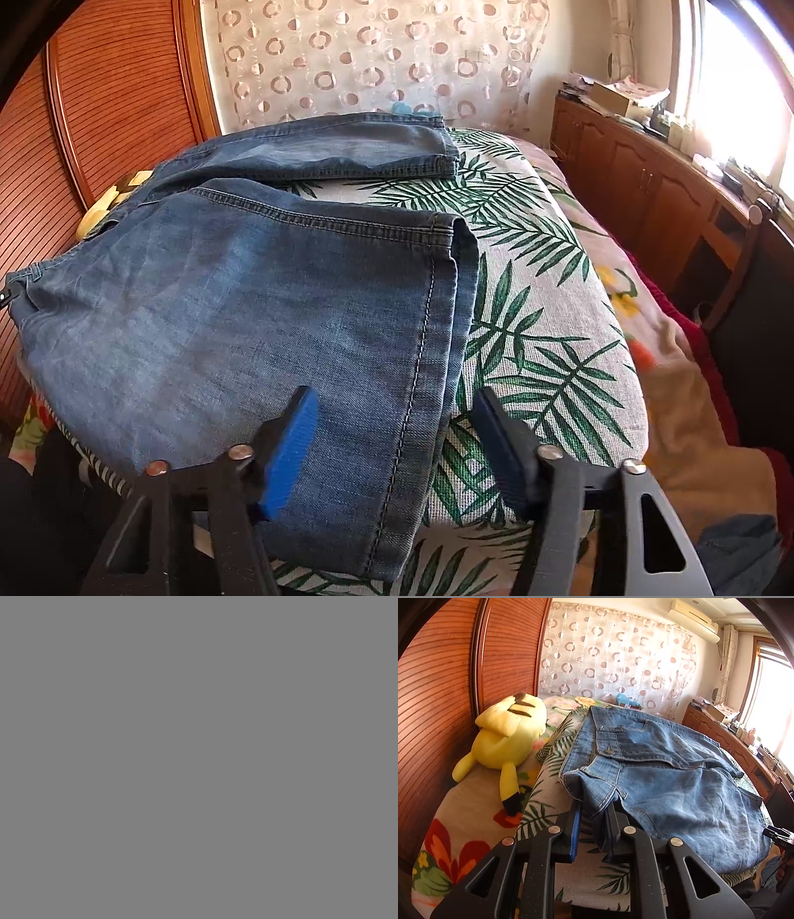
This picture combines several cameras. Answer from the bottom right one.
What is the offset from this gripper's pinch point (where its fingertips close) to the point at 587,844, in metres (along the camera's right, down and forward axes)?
(-0.004, 0.047, 0.011)

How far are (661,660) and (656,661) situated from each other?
7.4 centimetres

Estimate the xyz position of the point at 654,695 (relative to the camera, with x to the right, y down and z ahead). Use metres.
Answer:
(0.867, -0.957, 1.837)

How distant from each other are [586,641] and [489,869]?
2.131 meters

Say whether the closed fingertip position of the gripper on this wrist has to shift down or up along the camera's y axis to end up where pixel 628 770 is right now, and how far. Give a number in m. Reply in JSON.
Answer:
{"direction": "up", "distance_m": 0.026}

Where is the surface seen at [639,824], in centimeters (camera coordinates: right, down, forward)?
(4.4, 5.7, 13.1)

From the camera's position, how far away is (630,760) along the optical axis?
0.241m

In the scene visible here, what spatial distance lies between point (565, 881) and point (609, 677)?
2089mm

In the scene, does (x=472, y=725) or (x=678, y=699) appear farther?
(x=678, y=699)

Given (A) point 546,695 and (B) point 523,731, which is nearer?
(B) point 523,731

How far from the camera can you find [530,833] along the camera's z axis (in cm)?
13.7

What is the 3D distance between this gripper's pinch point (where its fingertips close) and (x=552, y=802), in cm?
6.4

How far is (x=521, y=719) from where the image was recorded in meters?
0.465

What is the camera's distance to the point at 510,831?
0.336 metres

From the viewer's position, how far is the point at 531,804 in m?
0.166

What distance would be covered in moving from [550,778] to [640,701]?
2.066 metres

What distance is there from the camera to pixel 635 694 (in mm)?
1881

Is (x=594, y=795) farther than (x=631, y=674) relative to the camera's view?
No

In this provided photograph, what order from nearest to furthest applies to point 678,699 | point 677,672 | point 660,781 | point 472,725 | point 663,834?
point 663,834 → point 660,781 → point 472,725 → point 677,672 → point 678,699

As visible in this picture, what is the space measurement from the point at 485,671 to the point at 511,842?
72.0 centimetres

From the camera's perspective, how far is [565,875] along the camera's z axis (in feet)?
0.365

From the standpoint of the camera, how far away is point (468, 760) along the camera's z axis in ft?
1.310

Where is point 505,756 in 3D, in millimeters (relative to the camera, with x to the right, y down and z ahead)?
(-268, -24, 417)

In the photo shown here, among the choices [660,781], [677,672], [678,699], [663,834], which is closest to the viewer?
[663,834]

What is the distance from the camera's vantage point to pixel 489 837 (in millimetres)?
299

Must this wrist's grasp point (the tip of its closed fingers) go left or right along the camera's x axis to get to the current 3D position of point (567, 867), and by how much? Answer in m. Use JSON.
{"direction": "left", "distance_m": 0.023}
